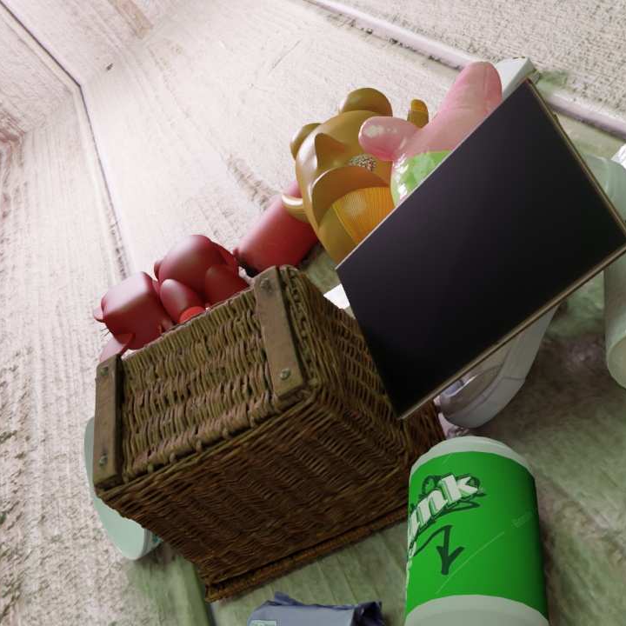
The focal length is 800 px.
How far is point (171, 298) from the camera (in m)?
0.931
